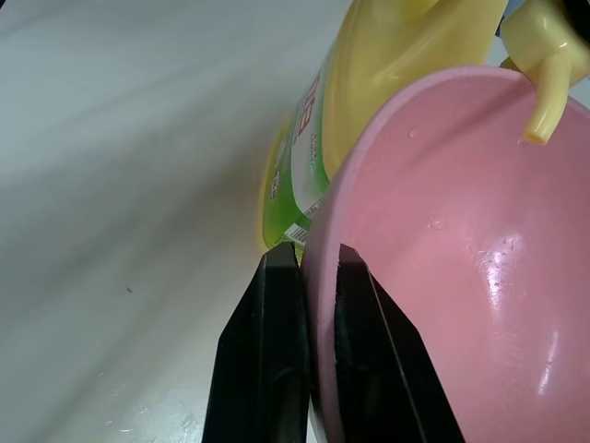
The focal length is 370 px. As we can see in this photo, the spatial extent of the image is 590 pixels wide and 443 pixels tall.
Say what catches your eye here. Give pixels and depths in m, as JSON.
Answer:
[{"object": "bowl", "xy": [452, 250], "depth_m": 0.141}]

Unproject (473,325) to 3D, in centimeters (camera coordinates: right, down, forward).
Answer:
(7.3, 4.1, 14.3)

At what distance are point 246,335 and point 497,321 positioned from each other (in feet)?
0.414

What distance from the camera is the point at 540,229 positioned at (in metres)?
0.147

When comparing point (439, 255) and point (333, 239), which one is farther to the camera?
point (439, 255)

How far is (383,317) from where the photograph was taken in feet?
0.213

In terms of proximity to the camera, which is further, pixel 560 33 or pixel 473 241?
pixel 473 241

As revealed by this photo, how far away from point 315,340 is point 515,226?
0.121 metres

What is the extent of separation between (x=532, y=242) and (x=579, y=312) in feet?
0.111

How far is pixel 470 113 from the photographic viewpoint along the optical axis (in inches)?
4.27

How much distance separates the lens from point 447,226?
0.457 ft

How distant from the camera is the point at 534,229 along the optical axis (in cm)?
14.7

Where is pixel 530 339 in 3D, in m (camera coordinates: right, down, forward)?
(0.099, 0.048, 0.148)

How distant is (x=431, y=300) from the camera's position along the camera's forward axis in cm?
13.8

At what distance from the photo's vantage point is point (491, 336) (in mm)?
145

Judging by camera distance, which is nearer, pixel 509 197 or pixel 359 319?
pixel 359 319

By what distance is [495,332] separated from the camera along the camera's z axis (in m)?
0.145

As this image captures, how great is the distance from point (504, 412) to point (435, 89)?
125mm
